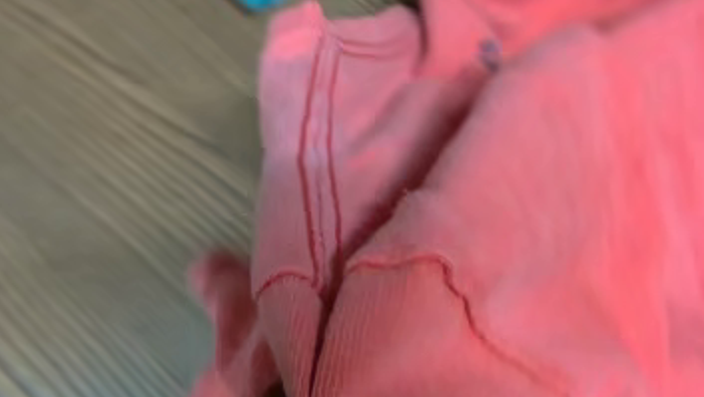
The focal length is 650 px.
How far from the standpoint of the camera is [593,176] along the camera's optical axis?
351mm

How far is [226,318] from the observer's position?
0.36 metres

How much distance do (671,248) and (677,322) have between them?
0.04 meters

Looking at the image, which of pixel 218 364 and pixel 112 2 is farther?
pixel 112 2

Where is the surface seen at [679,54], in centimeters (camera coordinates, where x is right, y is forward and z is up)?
(18.9, 38.4, 8.3)

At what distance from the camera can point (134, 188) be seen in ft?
1.27

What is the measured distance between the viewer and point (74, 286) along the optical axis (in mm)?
376

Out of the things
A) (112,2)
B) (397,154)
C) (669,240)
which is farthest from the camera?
(112,2)

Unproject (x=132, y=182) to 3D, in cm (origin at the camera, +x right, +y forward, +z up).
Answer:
(-13.4, 38.7, 1.0)

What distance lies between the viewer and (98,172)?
387 mm

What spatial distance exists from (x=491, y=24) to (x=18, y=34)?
0.30 meters

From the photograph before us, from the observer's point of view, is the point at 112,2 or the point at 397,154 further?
the point at 112,2

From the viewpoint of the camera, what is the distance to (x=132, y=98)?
1.300ft

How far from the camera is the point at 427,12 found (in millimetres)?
386

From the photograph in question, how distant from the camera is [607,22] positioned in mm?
398

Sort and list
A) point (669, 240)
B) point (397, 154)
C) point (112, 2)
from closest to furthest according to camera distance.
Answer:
point (397, 154) < point (669, 240) < point (112, 2)

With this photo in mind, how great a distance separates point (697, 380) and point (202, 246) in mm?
283

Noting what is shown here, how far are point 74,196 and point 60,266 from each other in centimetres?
4.3

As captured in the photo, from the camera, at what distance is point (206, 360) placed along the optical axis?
0.37 meters

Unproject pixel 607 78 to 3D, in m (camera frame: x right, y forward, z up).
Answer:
(0.142, 0.370, 0.067)

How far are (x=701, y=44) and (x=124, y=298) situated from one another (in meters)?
0.37

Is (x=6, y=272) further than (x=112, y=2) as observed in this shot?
No

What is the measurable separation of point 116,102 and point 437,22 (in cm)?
20.2
